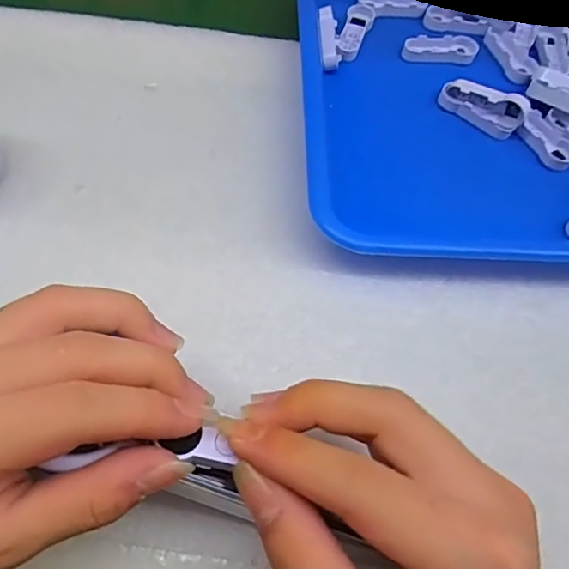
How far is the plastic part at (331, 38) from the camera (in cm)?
37.4
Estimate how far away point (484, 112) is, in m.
0.34
